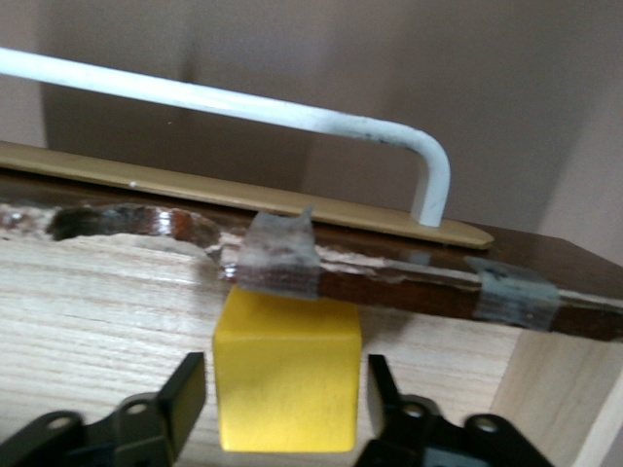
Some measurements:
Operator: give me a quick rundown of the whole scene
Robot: A black two-finger gripper is open around a yellow block in front of a pale wood-grain surface. Above it is a worn, dark brown edge with pieces of clear tape on it. A bent white bar on a tan strip runs along the top, with a plain greyish-brown background behind.
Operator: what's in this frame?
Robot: A yellow block sits between two black gripper fingers, below a dark brown wooden edge with a white bar mounted on top.
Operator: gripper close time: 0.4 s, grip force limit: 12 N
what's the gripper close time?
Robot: 0.4 s
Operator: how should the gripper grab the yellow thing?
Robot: Close both fingers evenly on its left and right sides.
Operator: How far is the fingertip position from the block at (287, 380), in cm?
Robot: 4.0
